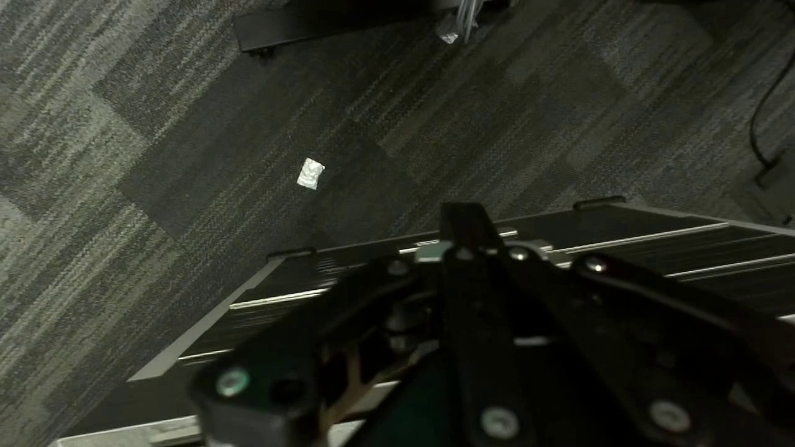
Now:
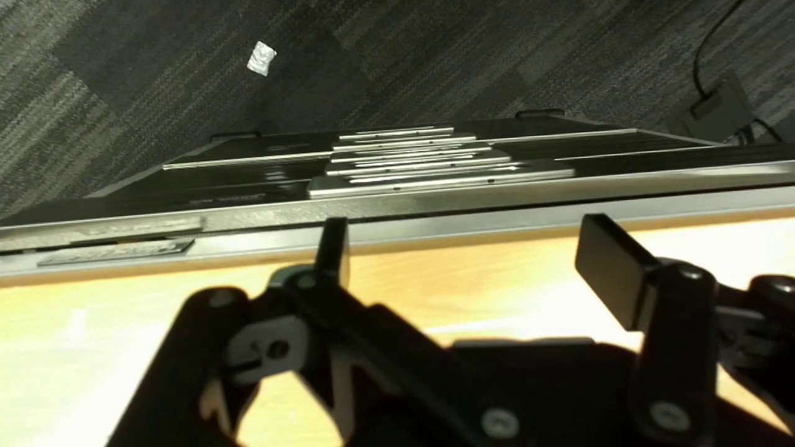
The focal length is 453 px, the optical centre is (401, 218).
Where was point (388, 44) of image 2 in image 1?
[432, 147]
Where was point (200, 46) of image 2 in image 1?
[253, 168]
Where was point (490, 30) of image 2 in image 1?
[533, 123]
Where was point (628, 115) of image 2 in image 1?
[688, 191]
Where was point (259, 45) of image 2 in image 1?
[308, 161]
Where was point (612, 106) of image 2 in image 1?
[670, 184]
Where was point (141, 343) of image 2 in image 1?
out of view
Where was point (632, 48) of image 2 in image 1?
[681, 126]
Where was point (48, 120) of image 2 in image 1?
[110, 251]
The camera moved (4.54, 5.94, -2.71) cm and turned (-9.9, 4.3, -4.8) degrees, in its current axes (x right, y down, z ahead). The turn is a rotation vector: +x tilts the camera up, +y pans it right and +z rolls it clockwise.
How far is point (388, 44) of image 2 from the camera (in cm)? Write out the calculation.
Same point in image 1: (432, 147)
Lens distortion: small
With the camera's turn undone = (432, 147) rotated by (9.9, -4.3, 4.8) degrees = (408, 66)
Parallax in y = 66 - 44 = 22 px
Pixels from centre = 66 - 218 = -152 px
Depth = (focal length × move down - pixels from centre × move ahead) / parallax = (453 × 5.94 - (-152) × (-2.71)) / 22 = (2690.82 - 411.92) / 22 = 2278.9 / 22 = 103.6 cm
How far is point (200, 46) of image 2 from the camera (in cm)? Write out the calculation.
Same point in image 1: (253, 168)
Lens distortion: small
With the camera's turn undone = (253, 168) rotated by (9.9, -4.3, 4.8) degrees = (216, 69)
Parallax in y = 69 - 46 = 23 px
Pixels from centre = 69 - 218 = -149 px
Depth = (focal length × move down - pixels from centre × move ahead) / parallax = (453 × 5.94 - (-149) × (-2.71)) / 23 = (2690.82 - 403.79) / 23 = 2287.03 / 23 = 99.4 cm
